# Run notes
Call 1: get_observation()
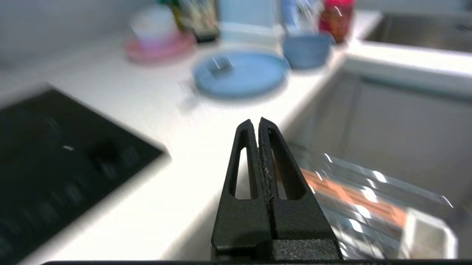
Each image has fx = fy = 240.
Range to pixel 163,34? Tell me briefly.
Looks like 62.1 centimeters.

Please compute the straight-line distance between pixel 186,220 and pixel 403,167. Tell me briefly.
~68.8 centimeters

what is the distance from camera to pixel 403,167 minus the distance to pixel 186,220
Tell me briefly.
43.3 centimeters farther.

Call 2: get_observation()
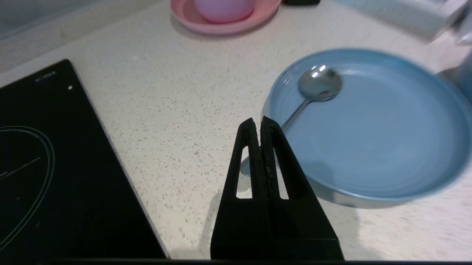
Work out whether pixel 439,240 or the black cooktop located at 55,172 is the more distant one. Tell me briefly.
That's the black cooktop located at 55,172.

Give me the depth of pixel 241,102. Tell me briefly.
31.8 centimeters or so.

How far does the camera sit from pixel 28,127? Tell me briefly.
I'd estimate 32.0 centimeters.

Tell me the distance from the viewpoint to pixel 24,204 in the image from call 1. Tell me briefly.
It's 27.0 centimeters away.

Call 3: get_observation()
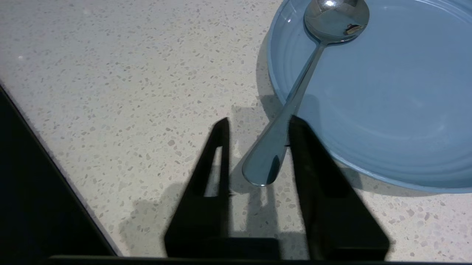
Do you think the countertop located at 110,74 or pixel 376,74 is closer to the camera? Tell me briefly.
That's pixel 376,74.

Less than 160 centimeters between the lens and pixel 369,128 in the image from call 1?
Yes.

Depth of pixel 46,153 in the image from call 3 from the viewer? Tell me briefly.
19.8 centimeters, roughly.

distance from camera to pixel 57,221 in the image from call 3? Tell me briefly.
Maybe 17.3 centimeters.

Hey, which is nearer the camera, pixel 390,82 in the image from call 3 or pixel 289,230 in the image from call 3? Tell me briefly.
Pixel 289,230 in the image from call 3 is nearer the lens.

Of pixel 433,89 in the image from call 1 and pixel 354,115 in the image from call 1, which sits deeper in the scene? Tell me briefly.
It would be pixel 354,115 in the image from call 1.

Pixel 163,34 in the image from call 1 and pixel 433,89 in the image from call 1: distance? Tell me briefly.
The distance is about 65.1 centimeters.

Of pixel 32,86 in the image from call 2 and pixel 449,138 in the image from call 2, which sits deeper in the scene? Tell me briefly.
Pixel 32,86 in the image from call 2 is deeper.

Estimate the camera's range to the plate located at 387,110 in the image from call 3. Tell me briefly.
18.0 centimeters from the camera.

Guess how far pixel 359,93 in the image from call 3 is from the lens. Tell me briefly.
18.5 centimeters.

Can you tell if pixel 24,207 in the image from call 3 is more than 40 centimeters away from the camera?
No.

